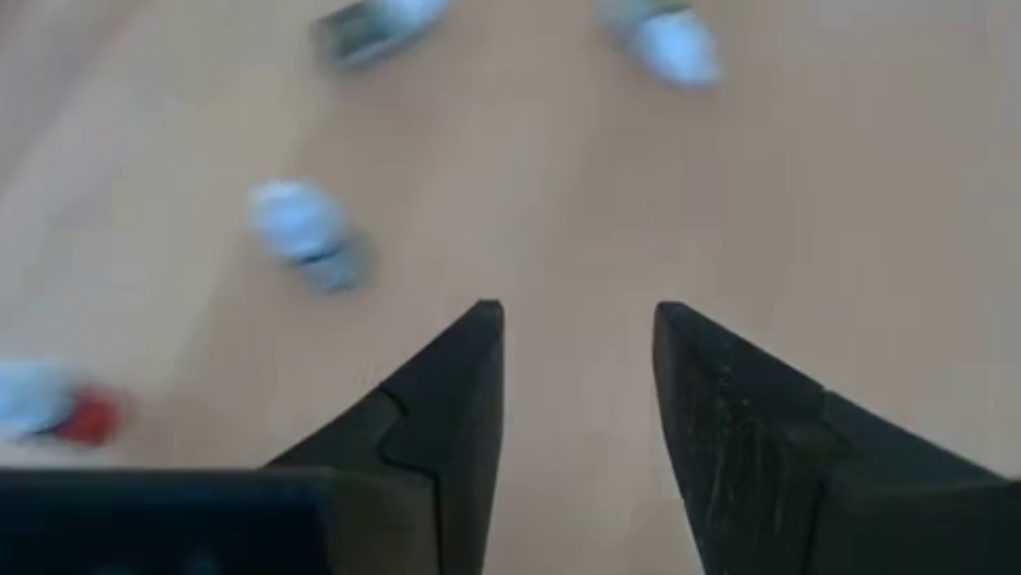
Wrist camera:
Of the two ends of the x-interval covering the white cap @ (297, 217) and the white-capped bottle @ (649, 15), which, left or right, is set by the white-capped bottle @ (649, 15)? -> right
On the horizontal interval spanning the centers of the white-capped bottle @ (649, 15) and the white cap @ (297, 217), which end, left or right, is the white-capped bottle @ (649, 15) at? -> right
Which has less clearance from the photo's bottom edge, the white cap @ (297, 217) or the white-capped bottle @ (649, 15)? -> the white cap
